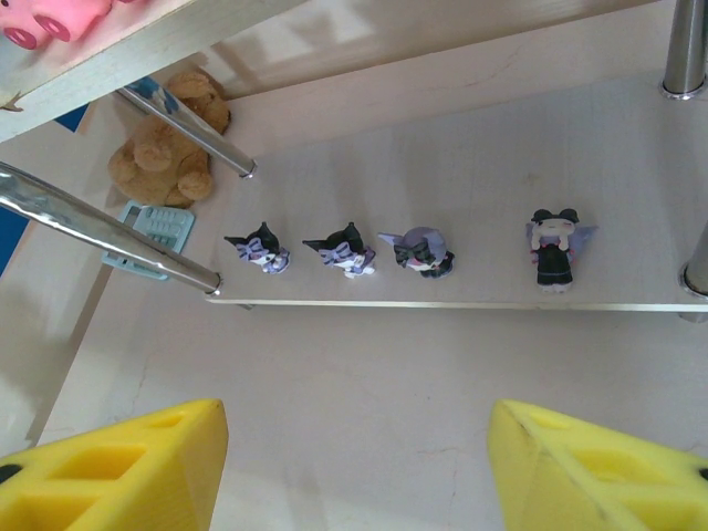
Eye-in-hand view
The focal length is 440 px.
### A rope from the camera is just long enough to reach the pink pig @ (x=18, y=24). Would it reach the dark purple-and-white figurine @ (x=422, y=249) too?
no

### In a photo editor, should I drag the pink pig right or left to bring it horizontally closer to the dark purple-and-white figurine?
right

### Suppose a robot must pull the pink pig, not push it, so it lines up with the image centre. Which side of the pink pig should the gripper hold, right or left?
right

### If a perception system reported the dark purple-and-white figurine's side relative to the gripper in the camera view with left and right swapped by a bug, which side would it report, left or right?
left

